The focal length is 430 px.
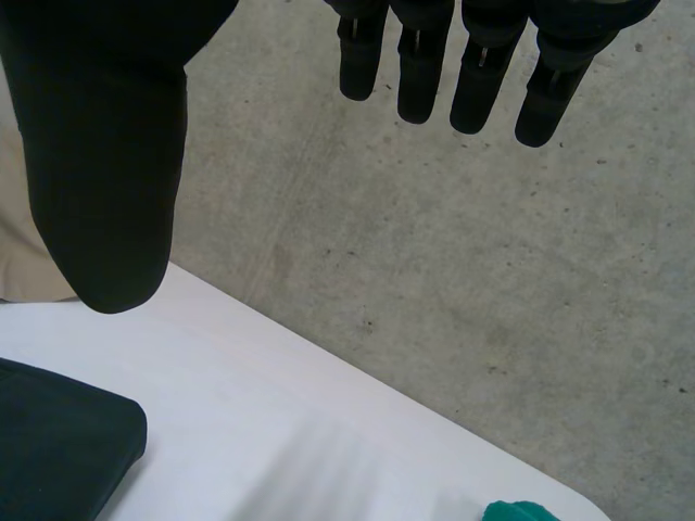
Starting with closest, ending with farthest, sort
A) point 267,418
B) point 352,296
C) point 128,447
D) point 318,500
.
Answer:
point 128,447
point 318,500
point 267,418
point 352,296

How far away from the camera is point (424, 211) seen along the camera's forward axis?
0.659 meters

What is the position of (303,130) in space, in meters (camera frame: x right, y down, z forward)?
(-0.065, -0.205, 0.696)

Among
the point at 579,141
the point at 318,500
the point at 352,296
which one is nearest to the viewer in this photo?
the point at 318,500

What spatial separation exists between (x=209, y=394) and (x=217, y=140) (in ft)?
1.473

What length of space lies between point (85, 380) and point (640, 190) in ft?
2.319

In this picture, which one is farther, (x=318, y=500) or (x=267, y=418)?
(x=267, y=418)

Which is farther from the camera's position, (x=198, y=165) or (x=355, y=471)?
(x=198, y=165)

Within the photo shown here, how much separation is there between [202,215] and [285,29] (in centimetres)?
34.0

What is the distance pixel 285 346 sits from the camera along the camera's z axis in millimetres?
666

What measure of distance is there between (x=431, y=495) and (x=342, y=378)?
0.220m

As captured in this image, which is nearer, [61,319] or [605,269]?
[61,319]

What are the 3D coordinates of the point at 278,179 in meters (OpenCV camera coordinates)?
(-0.109, -0.129, 0.716)

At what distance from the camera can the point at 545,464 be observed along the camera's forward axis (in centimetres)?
65.0

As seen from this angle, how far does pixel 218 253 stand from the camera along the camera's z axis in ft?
2.492

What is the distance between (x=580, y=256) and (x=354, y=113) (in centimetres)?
39.7

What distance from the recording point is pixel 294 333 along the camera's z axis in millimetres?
730

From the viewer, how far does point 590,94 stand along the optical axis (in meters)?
0.583

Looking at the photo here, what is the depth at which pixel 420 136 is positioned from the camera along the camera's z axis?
25.55 inches

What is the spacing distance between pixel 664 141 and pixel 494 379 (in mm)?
405

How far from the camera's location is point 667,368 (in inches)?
23.35

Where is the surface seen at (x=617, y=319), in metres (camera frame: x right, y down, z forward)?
(0.389, 0.089, 0.604)

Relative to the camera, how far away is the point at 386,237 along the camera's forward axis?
679mm
